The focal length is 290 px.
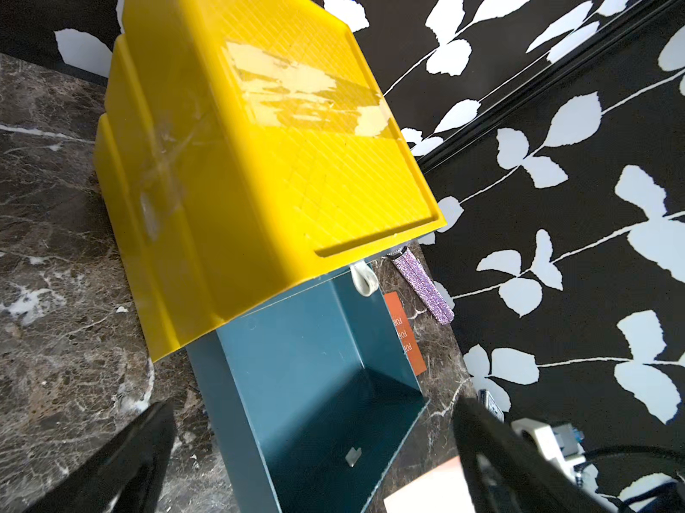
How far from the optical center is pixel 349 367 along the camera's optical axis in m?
0.326

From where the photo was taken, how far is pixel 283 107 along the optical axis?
0.149 meters

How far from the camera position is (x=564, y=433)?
31.4cm

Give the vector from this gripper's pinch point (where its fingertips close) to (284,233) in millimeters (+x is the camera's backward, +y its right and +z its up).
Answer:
(-23, -14, 57)

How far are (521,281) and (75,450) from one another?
77.1cm

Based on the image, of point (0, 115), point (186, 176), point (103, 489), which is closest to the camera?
point (103, 489)

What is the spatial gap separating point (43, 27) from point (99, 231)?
226 mm

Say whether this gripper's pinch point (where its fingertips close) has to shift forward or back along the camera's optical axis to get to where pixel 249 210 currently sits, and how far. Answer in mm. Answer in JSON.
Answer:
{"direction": "forward", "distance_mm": 26}

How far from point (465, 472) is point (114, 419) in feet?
0.861

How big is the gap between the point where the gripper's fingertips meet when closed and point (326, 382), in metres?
0.215

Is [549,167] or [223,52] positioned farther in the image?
[549,167]

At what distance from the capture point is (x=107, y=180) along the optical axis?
23.3 centimetres

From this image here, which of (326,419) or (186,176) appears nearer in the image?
(186,176)

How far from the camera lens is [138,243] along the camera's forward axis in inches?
8.31

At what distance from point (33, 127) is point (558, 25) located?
0.773 meters

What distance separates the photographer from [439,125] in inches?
27.12

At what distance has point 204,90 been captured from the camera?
0.422 feet

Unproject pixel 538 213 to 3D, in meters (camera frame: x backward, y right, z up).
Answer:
(-0.666, 0.412, 0.087)

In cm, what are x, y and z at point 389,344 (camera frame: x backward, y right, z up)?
(-31.6, 4.8, -8.7)

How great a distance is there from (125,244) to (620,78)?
0.835 metres

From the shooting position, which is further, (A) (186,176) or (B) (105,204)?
(B) (105,204)

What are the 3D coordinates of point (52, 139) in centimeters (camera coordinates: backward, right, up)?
(-25.0, -28.8, 10.9)

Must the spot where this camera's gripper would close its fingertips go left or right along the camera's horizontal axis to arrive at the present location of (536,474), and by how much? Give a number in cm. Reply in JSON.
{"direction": "right", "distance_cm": 5.3}

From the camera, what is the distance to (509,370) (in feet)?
2.310

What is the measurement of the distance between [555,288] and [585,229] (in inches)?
4.79

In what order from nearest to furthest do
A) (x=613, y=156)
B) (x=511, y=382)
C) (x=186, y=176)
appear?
(x=186, y=176), (x=613, y=156), (x=511, y=382)

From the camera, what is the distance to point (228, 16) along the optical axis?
0.145 metres
